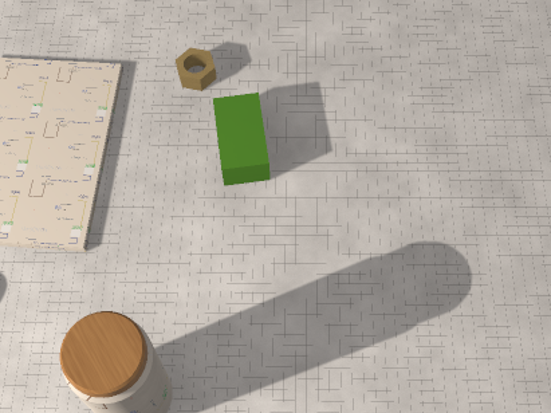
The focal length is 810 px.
The book at pixel (32, 154) — depth (millimeters)?
833 mm.
More than 500 mm between the camera and the nut at pixel (193, 61)?
Yes.
What's the camera's distance to the block at pixel (241, 138) (millimeters)?
808 mm.
